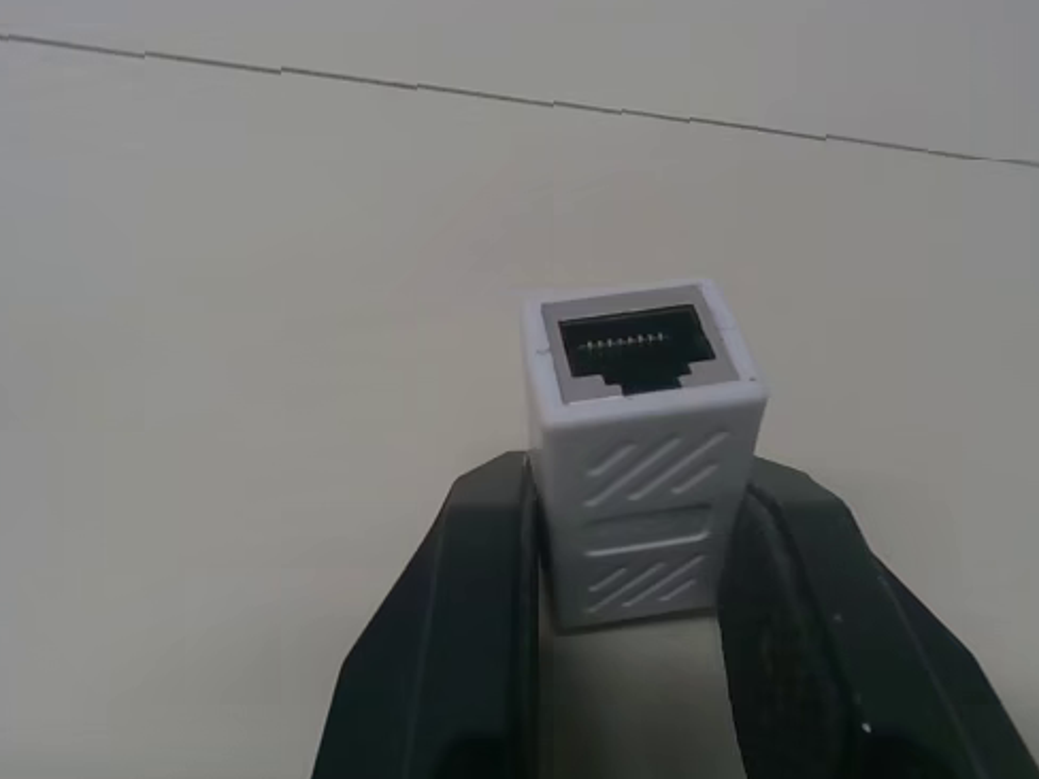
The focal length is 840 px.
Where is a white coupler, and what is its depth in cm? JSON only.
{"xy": [639, 445], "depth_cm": 7.8}
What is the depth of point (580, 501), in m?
0.081
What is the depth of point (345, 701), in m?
0.061
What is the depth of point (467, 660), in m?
0.062
